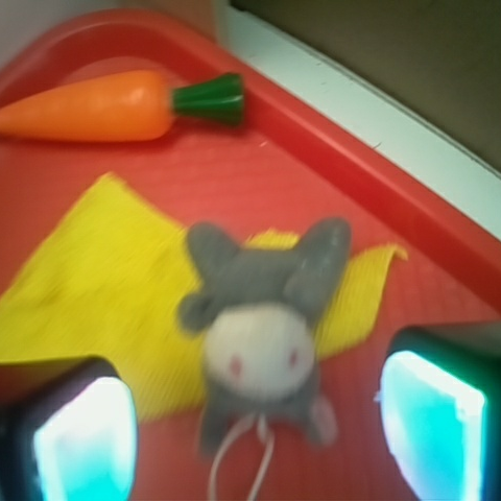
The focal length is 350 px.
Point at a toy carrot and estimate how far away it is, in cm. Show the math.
Pixel: (129, 104)
Endpoints: (108, 75), (108, 141)
Apparent size = 141 − 75 = 66 px
Real size ≈ 2.7 cm
Depth = focal length × real size / apparent size = 350 × 2.7 / 66 = 14.3 cm
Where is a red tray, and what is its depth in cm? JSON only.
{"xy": [285, 171], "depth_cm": 15.6}
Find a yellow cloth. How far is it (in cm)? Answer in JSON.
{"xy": [100, 291], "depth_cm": 13.4}
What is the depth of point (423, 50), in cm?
14.4
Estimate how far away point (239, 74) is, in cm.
13.9
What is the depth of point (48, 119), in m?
0.144
